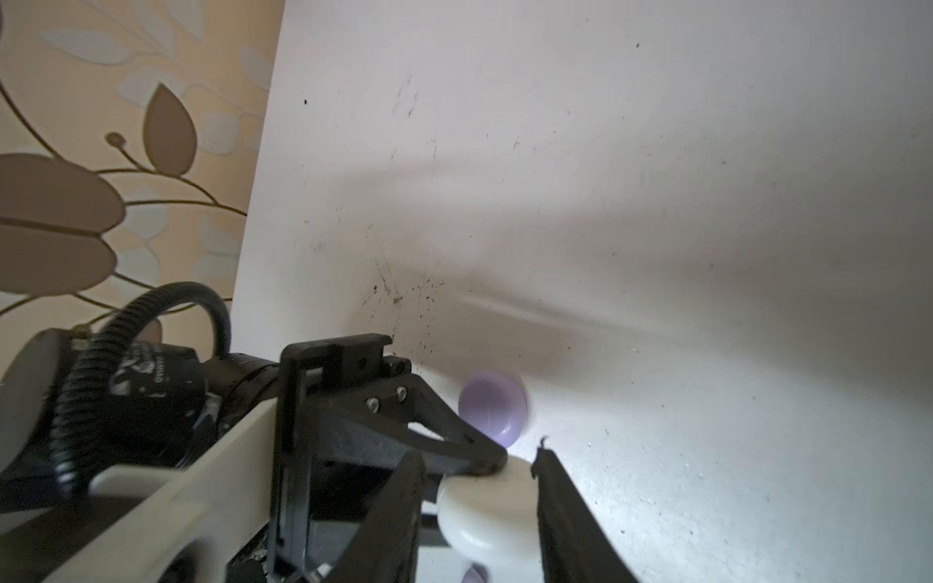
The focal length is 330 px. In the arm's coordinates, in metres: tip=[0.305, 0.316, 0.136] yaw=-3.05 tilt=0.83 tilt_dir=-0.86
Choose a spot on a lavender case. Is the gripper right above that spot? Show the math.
Lavender case: at (492, 406)
Where the gripper would land: (586, 403)
Offset right in the picture: about -0.056 m
Offset up in the picture: about -0.003 m
Picture right, in the arm's axes = (cos(yaw), sin(yaw)) = (cos(-3.05), sin(-3.05)) = (-0.996, -0.091)
Picture up, in the arm's axes = (-sin(yaw), cos(yaw)) = (0.091, -0.996)
Move = offset right * picture right + offset up * picture up = -0.056 * (-0.996, -0.091) + (-0.003) * (0.091, -0.996) = (0.056, 0.008) m
Goal = tip + move = (0.305, 0.316) + (0.056, 0.008) = (0.361, 0.324) m
Distance to move = sqrt(0.056^2 + 0.008^2) = 0.057 m
Lined up (within 0.02 m)? 0.057 >= 0.02, so no
